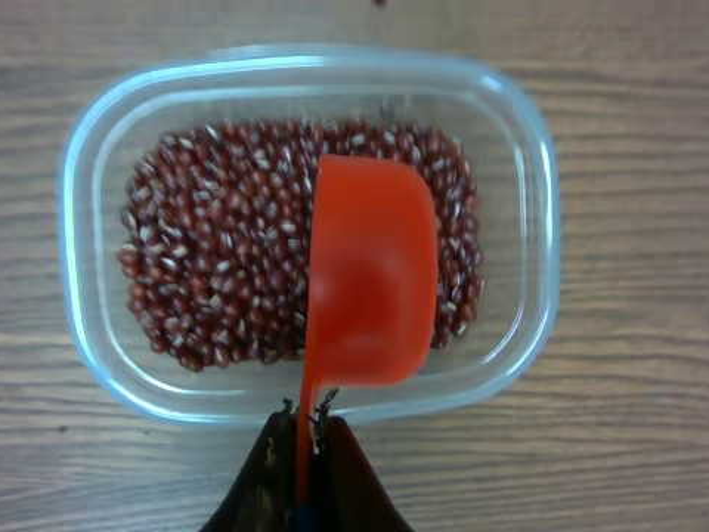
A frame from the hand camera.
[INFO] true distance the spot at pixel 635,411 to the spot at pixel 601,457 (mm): 29
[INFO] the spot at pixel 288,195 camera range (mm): 176
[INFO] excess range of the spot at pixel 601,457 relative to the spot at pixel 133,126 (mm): 102
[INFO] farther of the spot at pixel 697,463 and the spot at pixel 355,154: spot at pixel 697,463
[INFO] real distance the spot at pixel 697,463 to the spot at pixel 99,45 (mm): 358
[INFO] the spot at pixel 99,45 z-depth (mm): 203
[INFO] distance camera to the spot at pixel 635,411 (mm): 254
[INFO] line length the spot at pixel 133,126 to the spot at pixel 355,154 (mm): 78
